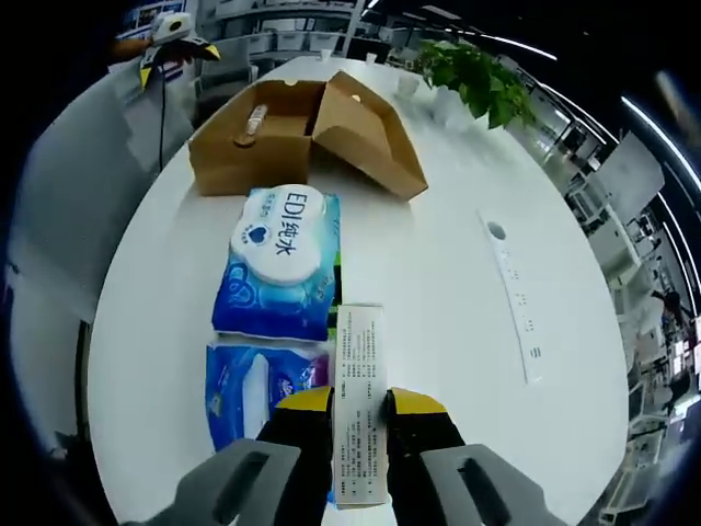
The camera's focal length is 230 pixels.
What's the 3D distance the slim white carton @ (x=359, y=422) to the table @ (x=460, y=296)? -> 21.3cm
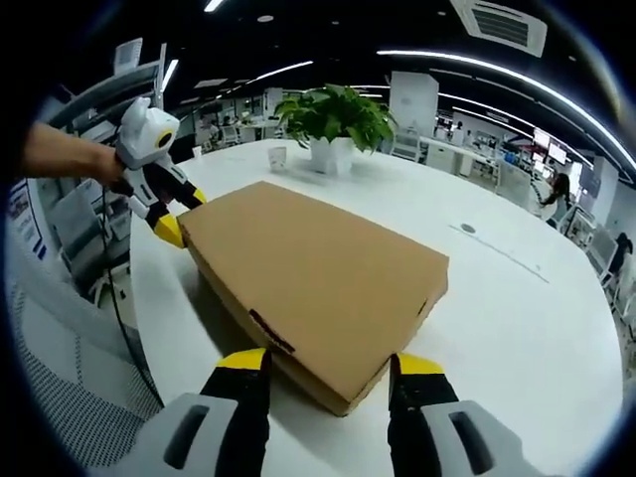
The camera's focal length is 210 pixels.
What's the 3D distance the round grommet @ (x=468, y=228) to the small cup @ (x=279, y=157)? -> 62.0cm
